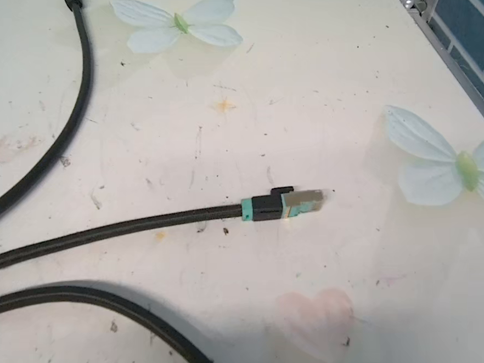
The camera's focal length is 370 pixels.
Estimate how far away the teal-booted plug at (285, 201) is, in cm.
19.6
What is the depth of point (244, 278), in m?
0.18
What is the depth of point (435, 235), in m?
0.20
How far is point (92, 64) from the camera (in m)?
0.27
